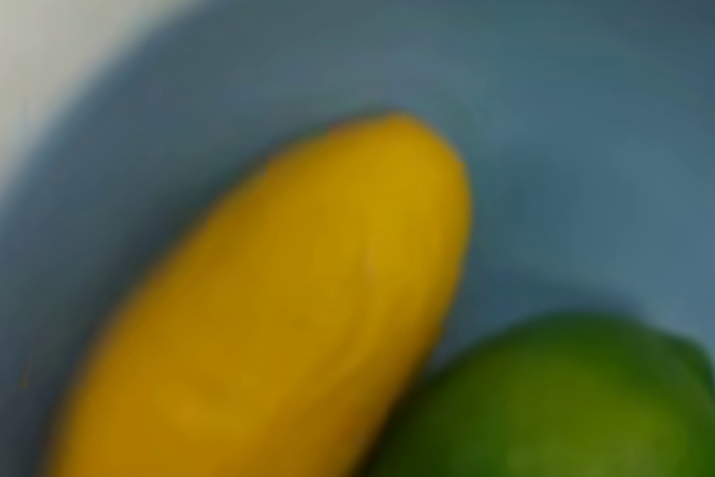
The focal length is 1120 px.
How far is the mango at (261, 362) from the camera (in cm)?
21.8
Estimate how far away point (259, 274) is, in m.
0.211
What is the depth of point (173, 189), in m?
0.247
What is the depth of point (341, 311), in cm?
21.1
